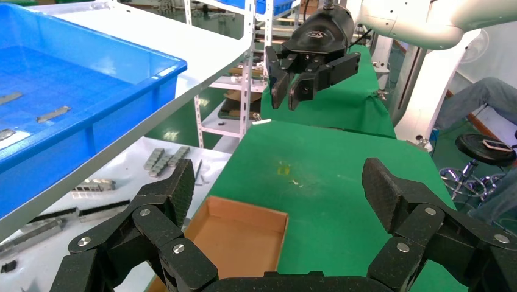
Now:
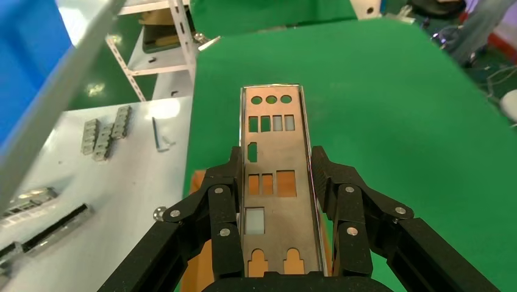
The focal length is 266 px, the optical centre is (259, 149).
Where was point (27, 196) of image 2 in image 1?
[98, 182]
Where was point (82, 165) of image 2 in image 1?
[140, 175]
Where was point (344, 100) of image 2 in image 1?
[342, 189]
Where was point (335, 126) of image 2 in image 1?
[325, 204]
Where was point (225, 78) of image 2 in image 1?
[261, 147]
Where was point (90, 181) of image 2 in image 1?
[139, 187]
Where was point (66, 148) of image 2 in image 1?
[135, 161]
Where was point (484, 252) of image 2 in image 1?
out of view
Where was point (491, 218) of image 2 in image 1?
out of view
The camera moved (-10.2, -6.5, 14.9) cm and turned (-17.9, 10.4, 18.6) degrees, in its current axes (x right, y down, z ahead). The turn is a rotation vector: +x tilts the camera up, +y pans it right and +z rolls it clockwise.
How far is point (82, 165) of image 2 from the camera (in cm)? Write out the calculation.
Same point in image 1: (140, 175)
Lens distortion: small
Without the rotation = (140, 175) rotated by (17.9, -10.4, -18.6) degrees = (80, 140)
Shift in y = 140 - 165 = -25 px
Pixels from centre = 140 - 149 = -9 px
Depth = (focal length * move down - pixels from centre * move ahead) / shift = (266 * (-6.5) - (-9) * 14.9) / (-25) = (-1729 - (-134.1)) / (-25) = -1594.9 / (-25) = 63.8 cm
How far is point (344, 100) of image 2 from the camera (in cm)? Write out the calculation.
Same point in image 1: (342, 189)
Lens distortion: small
Without the rotation = (342, 189) rotated by (17.9, -10.4, -18.6) degrees = (287, 86)
Shift in x = 287 - 344 = -57 px
Pixels from centre = 287 - 259 = 28 px
Depth = (focal length * move right - pixels from centre * move ahead) / shift = (266 * (-10.2) - 28 * 14.9) / (-57) = (-2713.2 - 417.2) / (-57) = -3130.4 / (-57) = 54.9 cm
